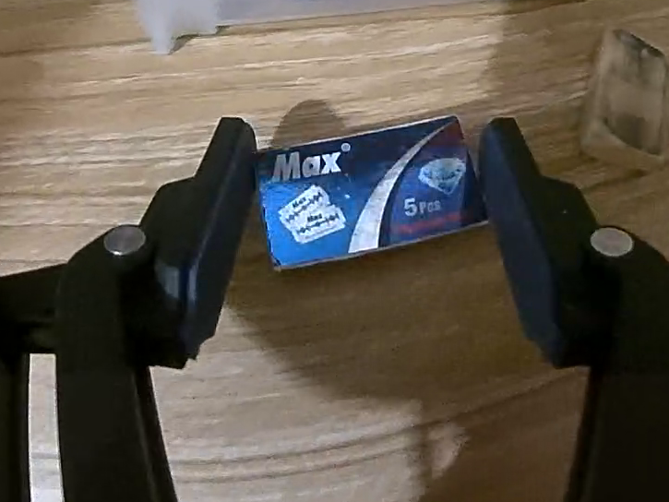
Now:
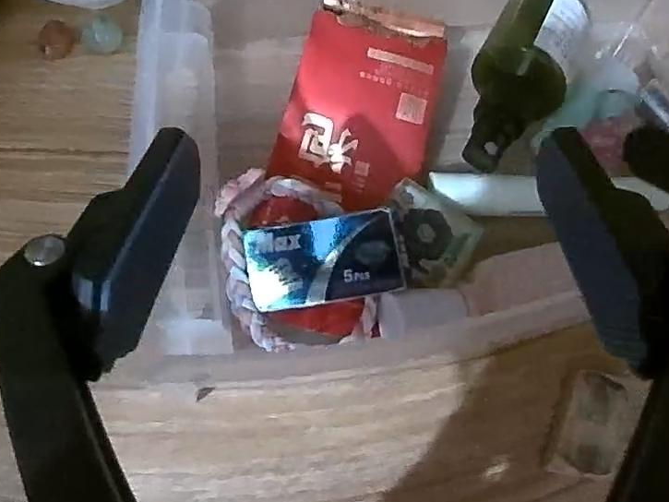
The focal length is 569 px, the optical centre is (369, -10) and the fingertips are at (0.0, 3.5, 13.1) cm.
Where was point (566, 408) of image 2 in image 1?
[597, 67]
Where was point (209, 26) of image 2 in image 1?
out of view
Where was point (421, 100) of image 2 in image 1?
out of view
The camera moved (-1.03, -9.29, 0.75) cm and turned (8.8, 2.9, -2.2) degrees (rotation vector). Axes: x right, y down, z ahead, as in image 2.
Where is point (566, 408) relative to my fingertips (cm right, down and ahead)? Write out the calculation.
Match in image 1: (597, 67)
Lens distortion: too large to triangulate
Depth ≈ 15.2 cm
Right of the camera ≈ 6.9 cm
Down from the camera ≈ 14.8 cm
From the fingertips = (right, down, depth) − fingertips = (6.9, 14.8, 15.2) − (0.0, 3.5, 13.1) = (6.9, 11.3, 2.1) cm
Between the fingers? no
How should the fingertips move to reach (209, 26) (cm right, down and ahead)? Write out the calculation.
Match in image 1: out of view, so can't triangulate
Depth ≈ 24.1 cm
Right of the camera ≈ -7.0 cm
Down from the camera ≈ 1.6 cm
From the fingertips = (right, down, depth) − fingertips = (-7.0, 1.6, 24.1) − (0.0, 3.5, 13.1) = (-7.0, -1.9, 11.0) cm
Between the fingers? no
